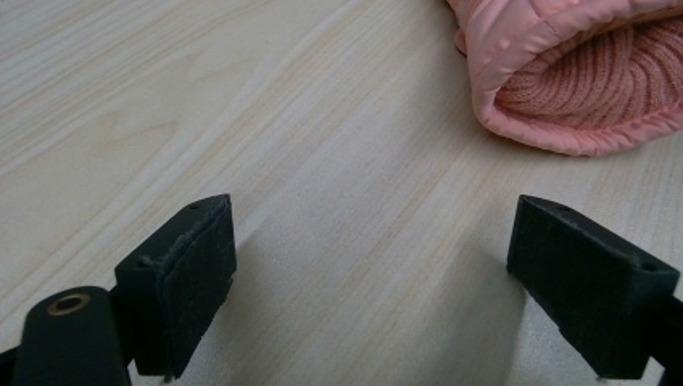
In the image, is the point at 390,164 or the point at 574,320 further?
the point at 390,164

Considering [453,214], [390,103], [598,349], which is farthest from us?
[390,103]

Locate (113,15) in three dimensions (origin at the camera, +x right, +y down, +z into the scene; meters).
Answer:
(-0.103, -0.081, 0.157)

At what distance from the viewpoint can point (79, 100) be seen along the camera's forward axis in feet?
0.436

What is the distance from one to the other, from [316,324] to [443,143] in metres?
0.074

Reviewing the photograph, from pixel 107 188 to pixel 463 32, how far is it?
14.5cm

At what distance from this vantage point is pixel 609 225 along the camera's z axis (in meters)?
0.109

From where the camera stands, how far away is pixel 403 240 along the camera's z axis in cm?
10.7

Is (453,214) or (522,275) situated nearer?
(522,275)

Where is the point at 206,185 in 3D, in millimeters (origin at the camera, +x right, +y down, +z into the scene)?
(-45, -3, 116)

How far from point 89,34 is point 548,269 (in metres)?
0.192

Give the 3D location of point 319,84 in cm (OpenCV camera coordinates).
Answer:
(-0.9, -4.3, 13.7)

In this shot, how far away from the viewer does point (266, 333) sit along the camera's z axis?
94 mm

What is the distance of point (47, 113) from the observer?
13.0cm

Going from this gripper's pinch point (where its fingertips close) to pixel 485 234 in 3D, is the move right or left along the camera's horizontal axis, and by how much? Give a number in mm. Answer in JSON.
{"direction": "right", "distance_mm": 35}

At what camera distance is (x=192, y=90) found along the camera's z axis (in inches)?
5.34

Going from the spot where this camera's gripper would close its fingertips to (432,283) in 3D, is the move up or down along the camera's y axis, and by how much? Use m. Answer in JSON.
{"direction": "down", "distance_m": 0.019}

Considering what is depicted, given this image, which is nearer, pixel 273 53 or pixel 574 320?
pixel 574 320

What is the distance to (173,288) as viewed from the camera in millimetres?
63

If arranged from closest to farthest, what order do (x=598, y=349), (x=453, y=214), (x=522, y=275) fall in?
1. (x=598, y=349)
2. (x=522, y=275)
3. (x=453, y=214)

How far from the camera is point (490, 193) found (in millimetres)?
115

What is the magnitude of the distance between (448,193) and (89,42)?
0.527 ft

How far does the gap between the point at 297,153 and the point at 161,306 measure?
0.071m

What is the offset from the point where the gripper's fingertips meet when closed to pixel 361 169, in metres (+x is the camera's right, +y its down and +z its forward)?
(-0.003, -0.015, 0.005)

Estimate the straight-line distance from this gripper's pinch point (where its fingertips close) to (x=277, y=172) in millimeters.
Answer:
35

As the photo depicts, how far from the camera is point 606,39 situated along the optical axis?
10.3 centimetres

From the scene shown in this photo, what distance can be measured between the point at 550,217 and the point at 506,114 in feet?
0.170
